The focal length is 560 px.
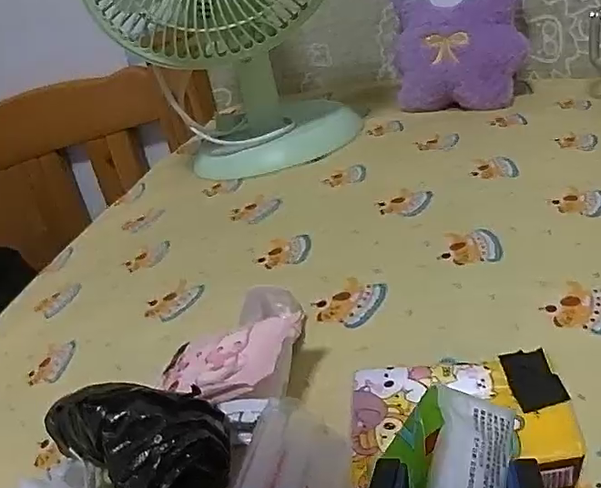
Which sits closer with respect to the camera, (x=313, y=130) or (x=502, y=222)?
(x=502, y=222)

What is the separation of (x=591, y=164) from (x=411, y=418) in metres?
0.326

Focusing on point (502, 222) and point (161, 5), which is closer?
point (502, 222)

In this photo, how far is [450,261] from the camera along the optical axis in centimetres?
29.6

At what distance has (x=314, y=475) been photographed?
0.172m

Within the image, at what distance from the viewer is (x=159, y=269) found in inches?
15.04

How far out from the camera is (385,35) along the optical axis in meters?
0.637

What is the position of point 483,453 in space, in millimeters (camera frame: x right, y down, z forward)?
(37, 43, 105)

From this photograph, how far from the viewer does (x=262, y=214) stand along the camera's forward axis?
1.364ft

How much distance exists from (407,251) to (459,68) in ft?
0.918

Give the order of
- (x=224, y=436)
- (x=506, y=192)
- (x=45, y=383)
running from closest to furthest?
1. (x=224, y=436)
2. (x=45, y=383)
3. (x=506, y=192)

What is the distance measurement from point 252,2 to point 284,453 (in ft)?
1.151

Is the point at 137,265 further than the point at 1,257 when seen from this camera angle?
No

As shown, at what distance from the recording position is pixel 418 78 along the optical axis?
541 mm

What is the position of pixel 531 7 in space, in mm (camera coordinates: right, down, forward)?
(240, -278, 560)

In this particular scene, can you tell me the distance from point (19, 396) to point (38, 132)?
26.15 inches

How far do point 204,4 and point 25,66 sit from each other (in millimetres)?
574

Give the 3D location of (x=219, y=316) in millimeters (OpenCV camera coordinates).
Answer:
(-46, 39, 309)

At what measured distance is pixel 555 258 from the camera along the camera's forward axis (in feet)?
0.901

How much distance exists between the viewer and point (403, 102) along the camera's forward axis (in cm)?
56.7

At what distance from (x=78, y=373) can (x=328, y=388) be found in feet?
0.514

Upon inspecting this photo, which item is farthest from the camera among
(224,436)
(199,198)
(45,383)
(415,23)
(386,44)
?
(386,44)

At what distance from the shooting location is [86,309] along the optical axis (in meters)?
0.366
